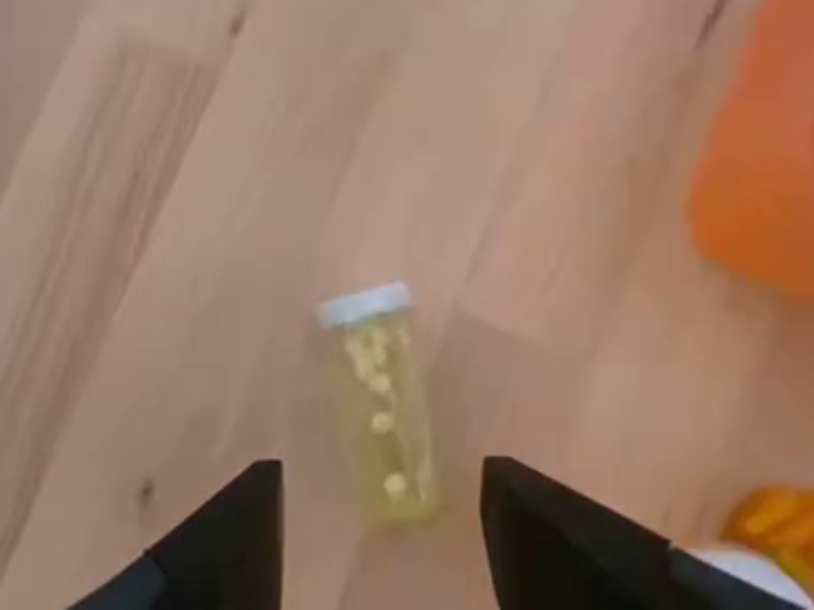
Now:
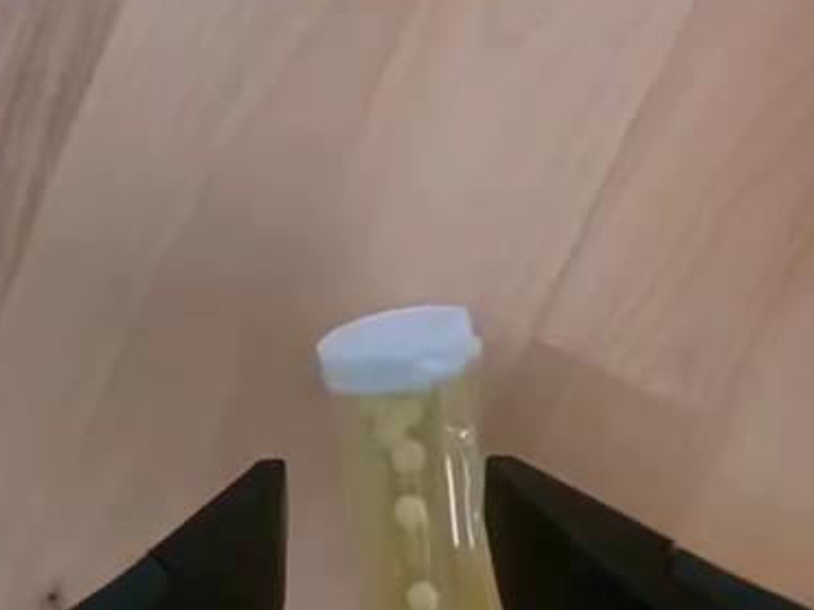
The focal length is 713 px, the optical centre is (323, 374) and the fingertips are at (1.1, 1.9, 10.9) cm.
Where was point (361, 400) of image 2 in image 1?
[344, 349]
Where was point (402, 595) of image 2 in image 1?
[381, 484]
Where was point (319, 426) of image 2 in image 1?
[316, 372]
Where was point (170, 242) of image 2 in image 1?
[224, 256]
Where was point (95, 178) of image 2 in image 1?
[181, 220]
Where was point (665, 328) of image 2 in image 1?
[543, 303]
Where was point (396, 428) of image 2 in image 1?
[368, 365]
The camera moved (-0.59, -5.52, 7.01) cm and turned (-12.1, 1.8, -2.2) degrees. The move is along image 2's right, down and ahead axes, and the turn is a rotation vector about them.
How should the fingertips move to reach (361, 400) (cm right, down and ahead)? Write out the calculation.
Match in image 1: (344, 349)
Lens distortion: small
Without the rotation = (344, 349) rotated by (12.1, -1.8, 2.2) degrees = (326, 195)
Disparity in y = 195 - 400 = -205 px
Pixels from centre = 195 - 374 = -179 px
Depth = (focal length · move down - pixels from centre · move ahead) / disparity = (713 · (-5.52) - (-179) · 7.01) / (-205) = (-3935.76 - (-1254.79)) / (-205) = -2680.97 / (-205) = 13.1 cm
Right of the camera = (x - centre x) · depth / focal length = (361 - 323) · 13.1 / 713 = 0.7 cm
Down from the camera = (y - centre y) · depth / focal length = (400 - 374) · 13.1 / 713 = 0.5 cm
Offset = (right, down, depth) - fingertips = (0.7, 0.5, 13.1) - (1.1, 1.9, 10.9) = (-0.4, -1.4, 2.2) cm
Between the fingers? no
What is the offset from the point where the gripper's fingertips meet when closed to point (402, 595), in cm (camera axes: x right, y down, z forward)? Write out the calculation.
Match in image 1: (381, 484)
Lens distortion: small
Without the rotation = (381, 484) rotated by (12.1, -1.8, 2.2) degrees = (357, 334)
Disparity in y = 334 - 595 = -261 px
Pixels from centre = 334 - 374 = -40 px
Depth = (focal length · move down - pixels from centre · move ahead) / disparity = (713 · (-5.52) - (-40) · 7.01) / (-261) = (-3935.76 - (-280.4)) / (-261) = -3655.36 / (-261) = 14.0 cm
Right of the camera = (x - centre x) · depth / focal length = (402 - 323) · 14.0 / 713 = 1.6 cm
Down from the camera = (y - centre y) · depth / focal length = (595 - 374) · 14.0 / 713 = 4.3 cm
Offset = (right, down, depth) - fingertips = (1.6, 4.3, 14.0) - (1.1, 1.9, 10.9) = (0.5, 2.4, 3.1) cm
Between the fingers? no
